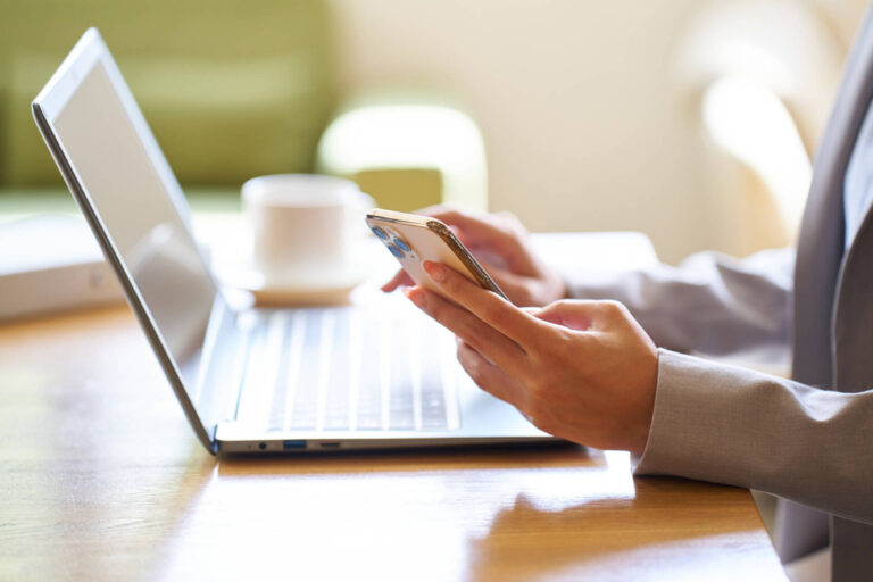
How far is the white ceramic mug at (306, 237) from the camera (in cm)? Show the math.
Edge pixels: (242, 204), (371, 204)
Physical span: about 9.4 cm
Span in the image = 371 - 242 = 129 px
Focal length: about 2070 px
Distance = focal length * physical span / span in the image = 2070 * 9.4 / 129 = 150.8 cm
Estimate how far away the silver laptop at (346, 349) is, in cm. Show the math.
Edge pixels: (81, 36), (549, 441)
Physical span: about 39.2 cm
Span in the image = sqrt((549 - 81)^2 + (441 - 36)^2) = 619 px
Distance = focal length * physical span / span in the image = 2070 * 39.2 / 619 = 131.1 cm
